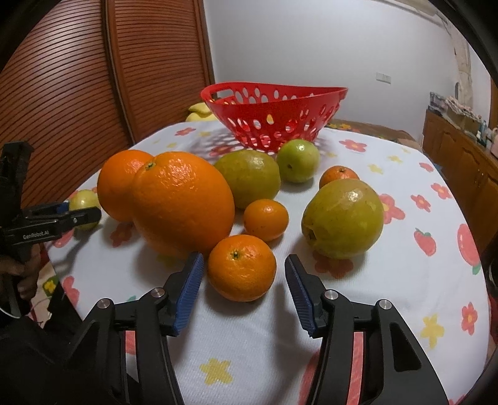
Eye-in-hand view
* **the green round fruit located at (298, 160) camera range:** 8 inches
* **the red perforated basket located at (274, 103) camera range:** 8 inches
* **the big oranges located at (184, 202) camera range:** 4 inches
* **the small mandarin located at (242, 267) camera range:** 4 inches
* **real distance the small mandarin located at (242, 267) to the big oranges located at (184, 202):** 2 inches
